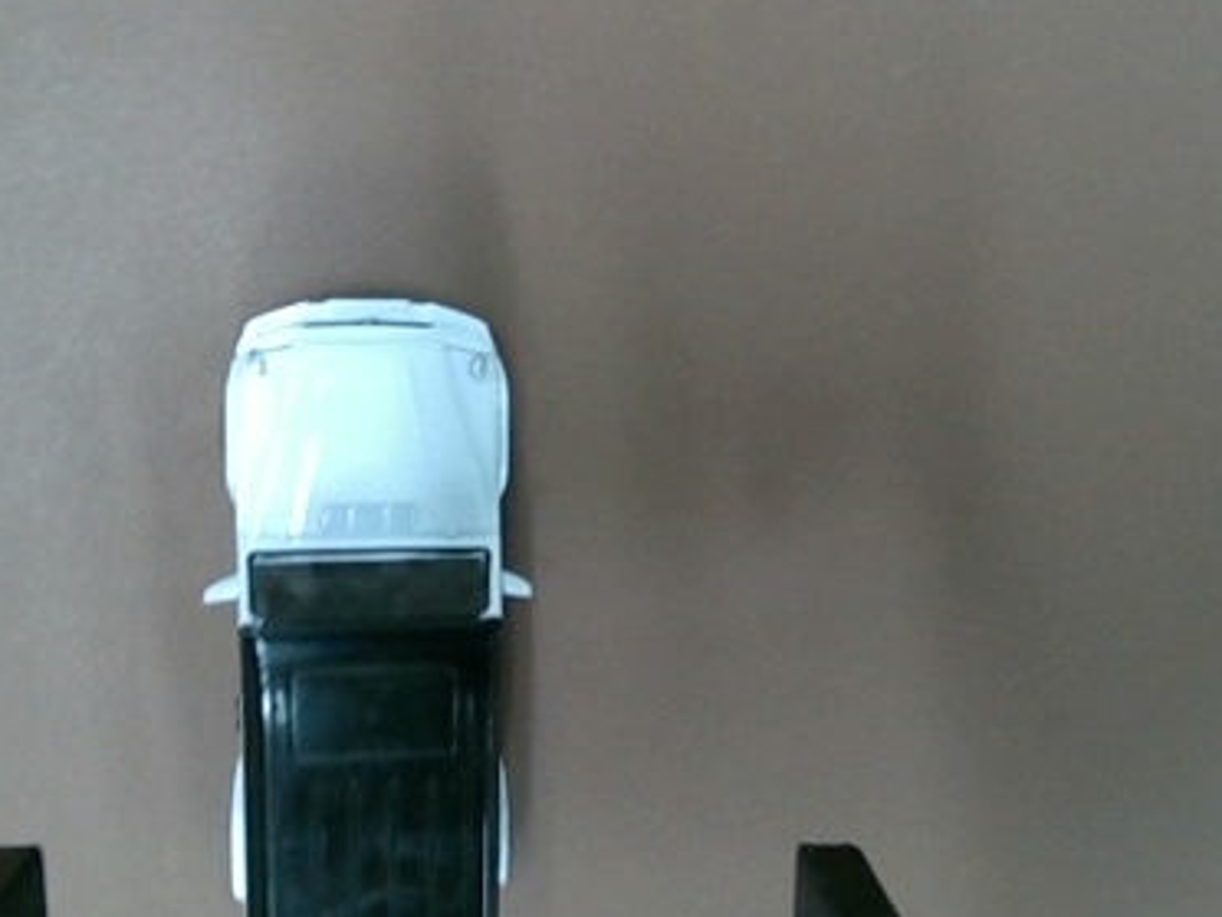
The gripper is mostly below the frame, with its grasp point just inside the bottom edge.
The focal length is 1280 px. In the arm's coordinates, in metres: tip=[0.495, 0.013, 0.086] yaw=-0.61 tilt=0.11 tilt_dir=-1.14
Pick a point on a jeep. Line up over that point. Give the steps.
Jeep: pixel (369, 576)
Spot straight below the gripper: (412, 727)
Error right in the picture ≈ -0.006 m
Error up in the picture ≈ 0.024 m
Picture right, in the arm's axes = (cos(yaw), sin(yaw)) = (cos(-0.61), sin(-0.61)) = (0.820, -0.573)
Picture up, in the arm's axes = (-sin(yaw), cos(yaw)) = (0.573, 0.820)
Move = error right · picture right + error up · picture up = -0.006 · (0.820, -0.573) + 0.024 · (0.573, 0.820) = (0.009, 0.023) m
Target = tip + move = (0.495, 0.013) + (0.009, 0.023) = (0.504, 0.036) m
Length of the move = √(0.009² + 0.023²) = 0.025 m
Lined up before the move (within 0.02 m)? 0.025 ≥ 0.02, so no
